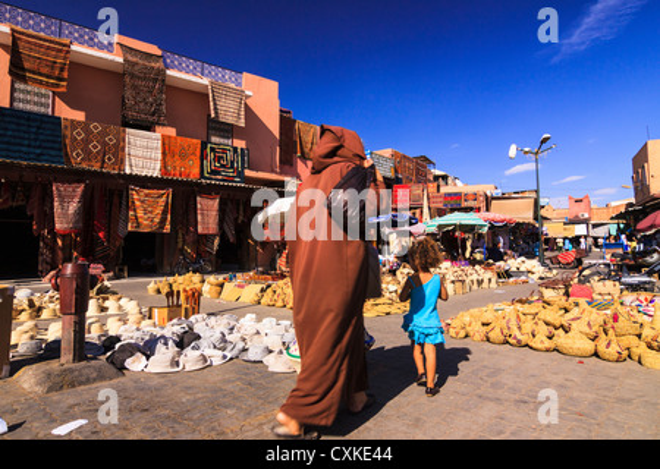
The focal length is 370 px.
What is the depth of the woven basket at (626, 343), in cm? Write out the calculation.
Endpoints: (619, 343), (639, 339)
Actual size: about 25.2 cm
Apparent size = sqrt((639 - 619)^2 + (343 - 339)^2) = 20 px
Depth = focal length * actual size / apparent size = 370 * 25.2 / 20 = 466.2 cm
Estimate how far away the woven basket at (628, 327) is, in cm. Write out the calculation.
Endpoints: (613, 328), (640, 327)
Actual size: about 33.1 cm
Apparent size = sqrt((640 - 613)^2 + (328 - 327)^2) = 27 px
Depth = focal length * actual size / apparent size = 370 * 33.1 / 27 = 453.6 cm
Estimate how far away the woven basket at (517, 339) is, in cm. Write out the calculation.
Endpoints: (506, 338), (530, 338)
Actual size: about 32.1 cm
Apparent size = 530 - 506 = 24 px
Depth = focal length * actual size / apparent size = 370 * 32.1 / 24 = 494.9 cm
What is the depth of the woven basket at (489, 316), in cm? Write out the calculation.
Endpoints: (488, 304), (488, 325)
Actual size: about 30.8 cm
Apparent size = 325 - 304 = 21 px
Depth = focal length * actual size / apparent size = 370 * 30.8 / 21 = 542.7 cm
